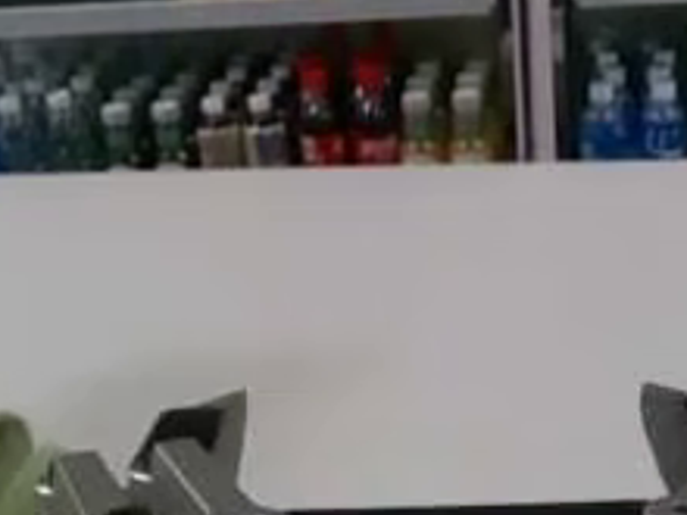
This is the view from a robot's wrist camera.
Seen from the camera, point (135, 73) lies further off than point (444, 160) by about 22.3 centimetres.
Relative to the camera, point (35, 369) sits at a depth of 43.9 centimetres.
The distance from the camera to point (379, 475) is 34.8 centimetres.
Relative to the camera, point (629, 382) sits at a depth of 37.6 centimetres.
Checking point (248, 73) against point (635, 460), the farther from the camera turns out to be point (248, 73).
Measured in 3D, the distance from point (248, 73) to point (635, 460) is 131.5 centimetres.
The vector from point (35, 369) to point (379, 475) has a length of 16.6 centimetres.
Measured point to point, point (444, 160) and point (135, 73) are 53.0 centimetres apart.
